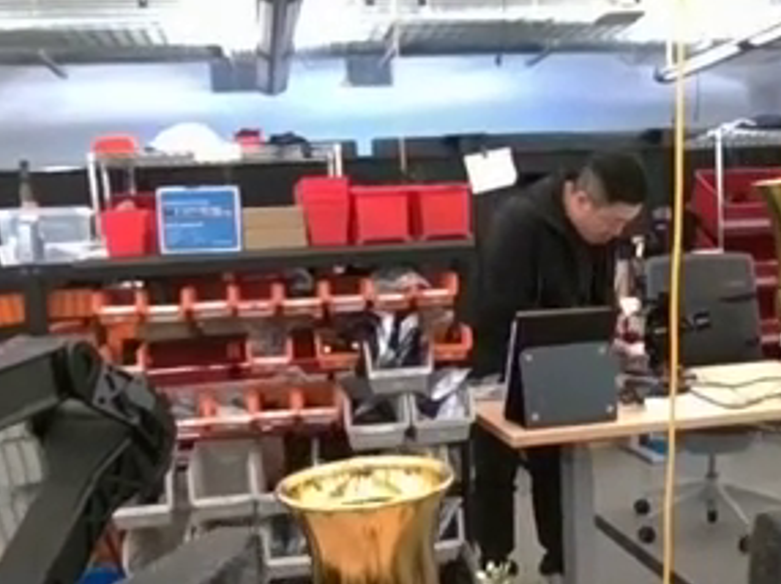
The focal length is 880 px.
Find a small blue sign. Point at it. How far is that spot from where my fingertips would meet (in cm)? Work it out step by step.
Where the fingertips would meet: pixel (506, 543), depth ≈ 10.9 cm
Small blue sign: pixel (195, 211), depth ≈ 199.1 cm
Ahead = object depth - fingertip depth = 199.1 - 10.9 = 188.2 cm
Right of the fingertips ≈ -52.1 cm
Down from the fingertips ≈ -43.0 cm
Distance = √(ahead² + right² + down²) = √(188.2² + (-52.1)² + (-43.0)²) = 200.0 cm
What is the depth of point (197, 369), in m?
2.112
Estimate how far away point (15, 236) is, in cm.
247.5
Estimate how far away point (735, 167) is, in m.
4.954
